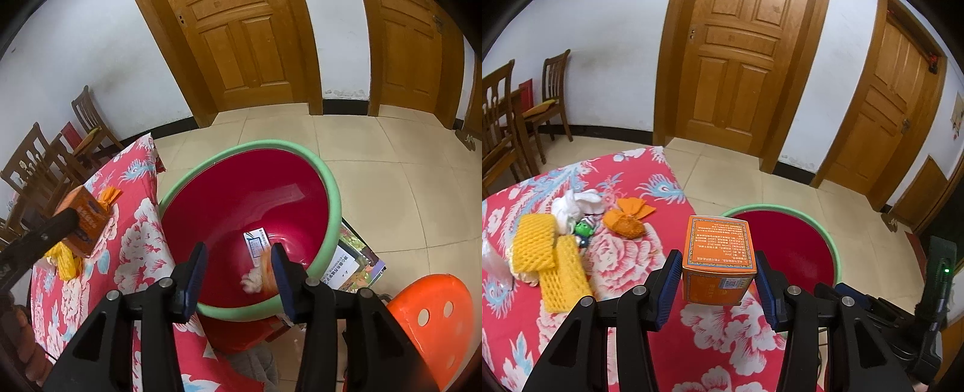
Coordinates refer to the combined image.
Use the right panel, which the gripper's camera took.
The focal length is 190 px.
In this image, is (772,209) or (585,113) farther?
(585,113)

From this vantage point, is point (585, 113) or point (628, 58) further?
point (585, 113)

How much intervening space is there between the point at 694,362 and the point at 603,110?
1.739m

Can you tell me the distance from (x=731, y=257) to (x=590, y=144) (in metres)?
1.763

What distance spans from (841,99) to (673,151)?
4.299ft

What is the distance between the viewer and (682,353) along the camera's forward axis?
137 mm

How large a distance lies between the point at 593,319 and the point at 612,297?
0.137 meters

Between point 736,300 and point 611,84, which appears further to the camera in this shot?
point 611,84

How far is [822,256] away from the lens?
0.305 m

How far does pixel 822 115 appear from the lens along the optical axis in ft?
3.357

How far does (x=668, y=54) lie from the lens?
88.6 cm

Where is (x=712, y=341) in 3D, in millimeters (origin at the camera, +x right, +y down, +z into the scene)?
(-6, 136, 152)

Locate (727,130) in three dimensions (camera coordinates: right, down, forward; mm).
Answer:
(72, -623, 1447)

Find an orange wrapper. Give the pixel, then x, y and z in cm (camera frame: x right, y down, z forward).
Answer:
[629, 220], at (-10.9, 1.7, 21.1)

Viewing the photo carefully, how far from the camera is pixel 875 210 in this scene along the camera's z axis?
4.720 feet

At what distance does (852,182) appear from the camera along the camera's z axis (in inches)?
59.29

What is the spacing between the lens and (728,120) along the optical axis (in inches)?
54.79

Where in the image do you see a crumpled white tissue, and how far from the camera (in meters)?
[575, 205], 0.189 meters

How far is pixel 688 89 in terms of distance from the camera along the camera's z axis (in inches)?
49.01
